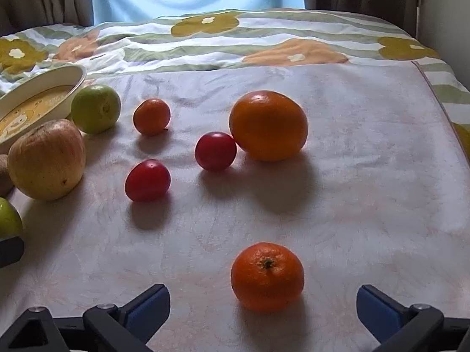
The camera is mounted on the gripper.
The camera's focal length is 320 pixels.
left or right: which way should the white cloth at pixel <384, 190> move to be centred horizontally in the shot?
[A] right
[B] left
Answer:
[B]
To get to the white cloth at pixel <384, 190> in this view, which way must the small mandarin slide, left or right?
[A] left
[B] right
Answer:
[B]
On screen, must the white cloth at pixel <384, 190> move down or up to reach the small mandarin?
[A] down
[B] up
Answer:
[A]
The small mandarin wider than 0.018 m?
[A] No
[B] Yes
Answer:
[B]
